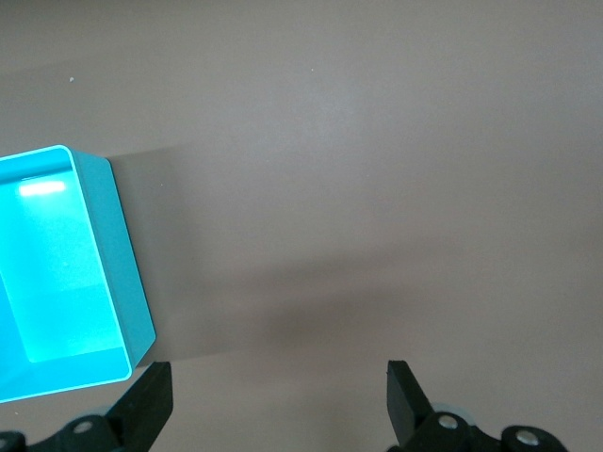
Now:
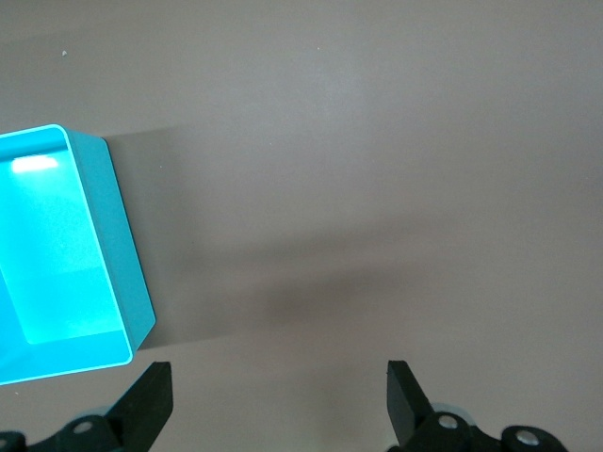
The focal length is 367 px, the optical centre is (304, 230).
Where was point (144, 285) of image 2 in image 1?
[145, 302]
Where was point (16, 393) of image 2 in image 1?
[16, 413]
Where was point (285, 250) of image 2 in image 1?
[284, 265]
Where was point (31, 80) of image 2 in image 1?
[40, 105]
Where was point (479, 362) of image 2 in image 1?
[480, 376]
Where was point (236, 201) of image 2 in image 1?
[235, 218]
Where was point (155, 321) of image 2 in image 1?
[156, 338]
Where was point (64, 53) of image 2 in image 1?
[71, 79]
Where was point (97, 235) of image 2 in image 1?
[99, 251]
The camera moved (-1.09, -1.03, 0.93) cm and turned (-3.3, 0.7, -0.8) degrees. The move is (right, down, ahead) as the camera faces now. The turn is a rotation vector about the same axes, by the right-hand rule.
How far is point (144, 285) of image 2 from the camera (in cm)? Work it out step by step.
In image 1: (145, 302)
Lens distortion: small
Without the rotation = (145, 302) rotated by (3.3, -0.7, 0.8) degrees = (140, 278)
Shift in y = 278 - 285 = -7 px, too small to triangulate
Depth ≈ 56.9 cm
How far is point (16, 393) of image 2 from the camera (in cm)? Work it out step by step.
In image 1: (16, 413)
Lens distortion: small
Without the rotation = (16, 413) rotated by (3.3, -0.7, 0.8) degrees = (14, 385)
Shift in y = 385 - 393 = -8 px, too small to triangulate
Depth ≈ 62.1 cm
